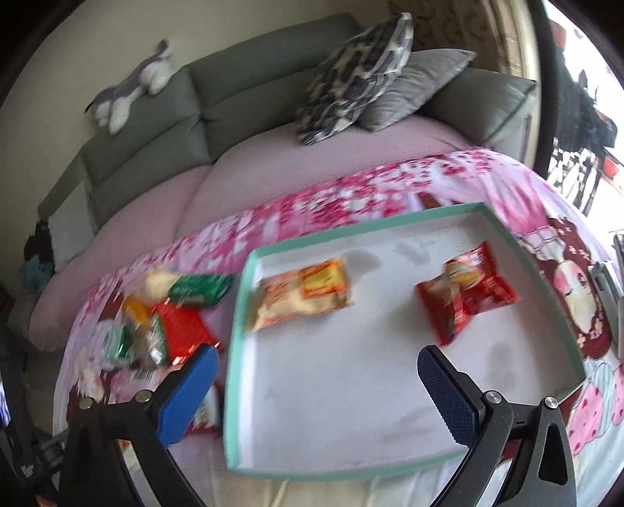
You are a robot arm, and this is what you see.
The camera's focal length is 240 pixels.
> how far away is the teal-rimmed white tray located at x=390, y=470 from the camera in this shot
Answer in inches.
4.8
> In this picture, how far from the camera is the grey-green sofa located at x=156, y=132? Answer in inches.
29.0
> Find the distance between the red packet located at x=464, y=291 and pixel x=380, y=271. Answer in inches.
3.9
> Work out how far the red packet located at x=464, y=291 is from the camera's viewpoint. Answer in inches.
5.9
